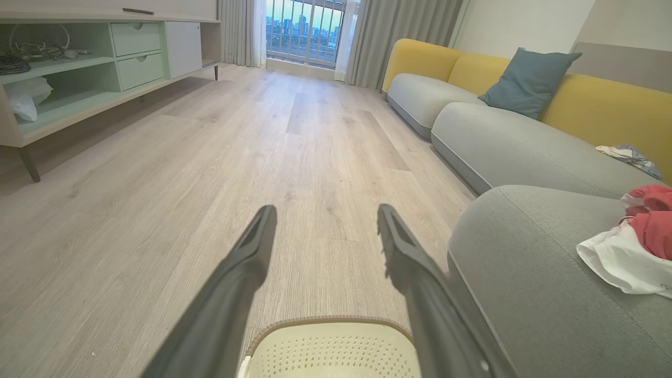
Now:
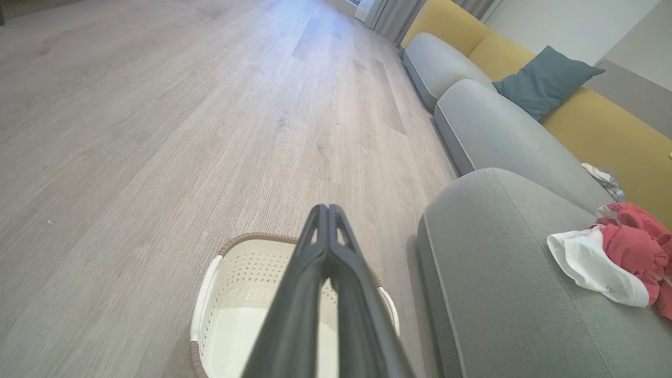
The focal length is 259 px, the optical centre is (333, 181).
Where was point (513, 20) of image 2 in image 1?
[479, 36]
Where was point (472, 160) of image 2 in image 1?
[483, 176]
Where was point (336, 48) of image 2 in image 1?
[325, 112]
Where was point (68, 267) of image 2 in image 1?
out of view
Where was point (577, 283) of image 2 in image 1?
[624, 291]
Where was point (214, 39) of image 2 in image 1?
[216, 139]
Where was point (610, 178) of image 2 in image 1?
[632, 153]
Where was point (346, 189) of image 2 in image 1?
[365, 244]
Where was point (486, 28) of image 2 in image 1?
[456, 51]
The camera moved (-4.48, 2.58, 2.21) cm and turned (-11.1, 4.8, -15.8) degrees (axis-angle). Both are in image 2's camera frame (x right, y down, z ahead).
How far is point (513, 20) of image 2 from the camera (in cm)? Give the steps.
Same point in image 1: (479, 36)
Lens distortion: too large to triangulate
Depth ≈ 262.1 cm
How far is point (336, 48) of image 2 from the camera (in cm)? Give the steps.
Same point in image 1: (325, 112)
Lens distortion: small
Without the rotation = (325, 112) rotated by (11.1, -4.8, 15.8) degrees = (330, 52)
Shift in x = 330 − 336 = -6 px, too small to triangulate
Depth ≈ 192.8 cm
